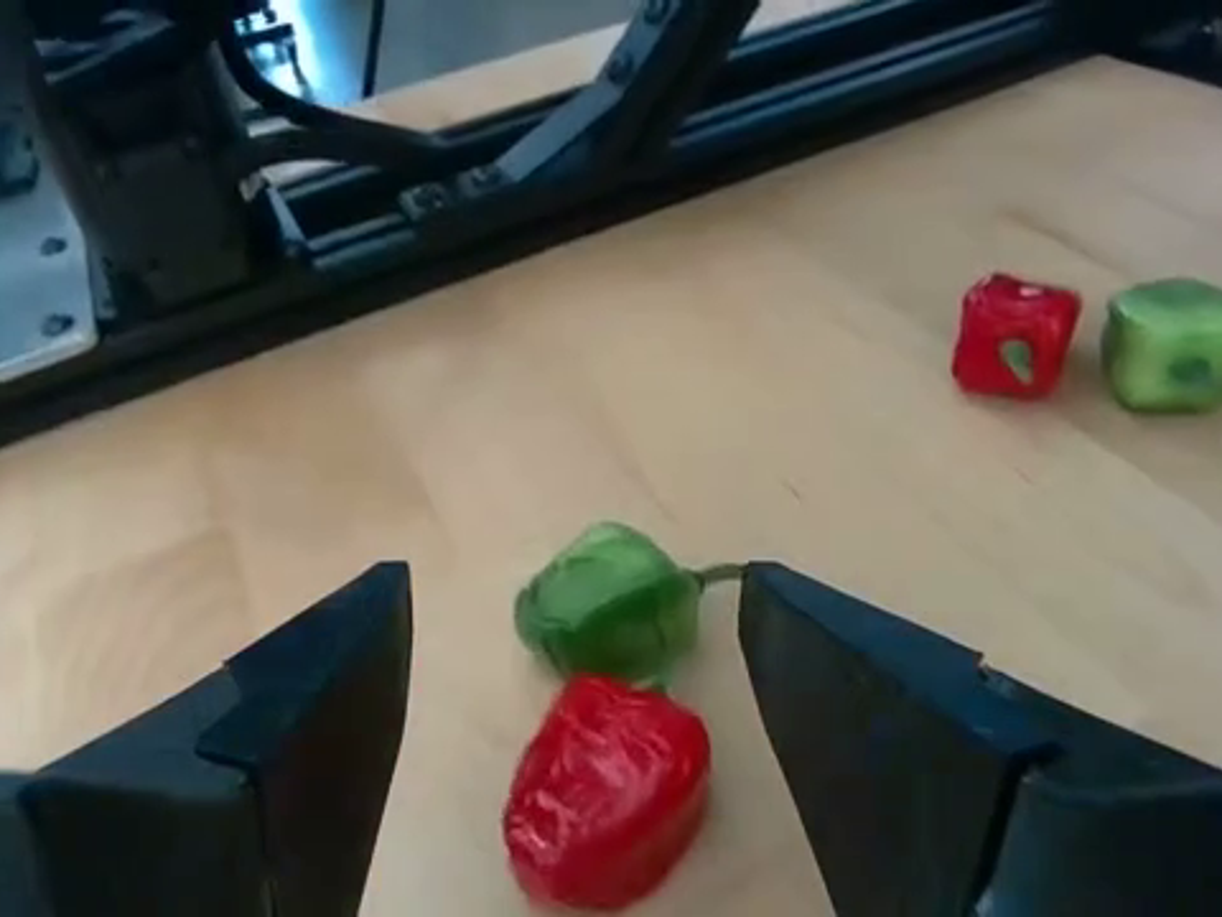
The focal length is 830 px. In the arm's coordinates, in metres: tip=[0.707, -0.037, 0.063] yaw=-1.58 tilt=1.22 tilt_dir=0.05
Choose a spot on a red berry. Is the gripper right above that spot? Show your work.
Red berry: pixel (609, 790)
Going straight down, the gripper lands at: (603, 705)
Offset right in the image ≈ 0.000 m
Offset up in the image ≈ -0.013 m
Image right, in the arm's axes = (cos(yaw), sin(yaw)) = (cos(-1.58), sin(-1.58)) = (-0.009, -1.000)
Image up, in the arm's axes = (-sin(yaw), cos(yaw)) = (1.000, -0.009)
Move = offset right · image right + offset up · image up = 0.000 · (-0.009, -1.000) + (-0.013) · (1.000, -0.009) = (-0.013, 0.000) m
Goal = tip + move = (0.707, -0.037) + (-0.013, 0.000) = (0.694, -0.037) m
Distance to move = √((-0.013)² + 0.000²) = 0.013 m
Lined up (within 0.02 m)? 0.013 < 0.02, so yes
